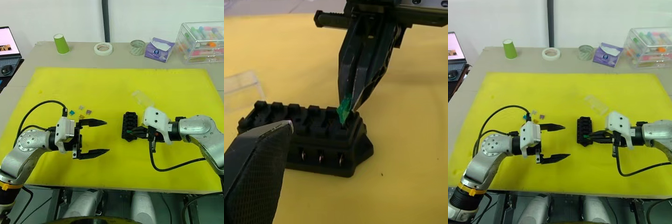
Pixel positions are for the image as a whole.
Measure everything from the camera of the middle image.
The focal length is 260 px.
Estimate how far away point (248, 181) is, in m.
0.065
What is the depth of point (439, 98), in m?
0.239
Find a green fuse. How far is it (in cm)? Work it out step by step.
Pixel: (344, 111)
Edges: (339, 119), (350, 96)
Apparent span = √((350 - 339)² + (119 - 96)²) = 25 px
Real span ≈ 1.9 cm
Depth = focal length × real span / apparent span = 260 × 1.9 / 25 = 19.8 cm
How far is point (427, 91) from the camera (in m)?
0.252
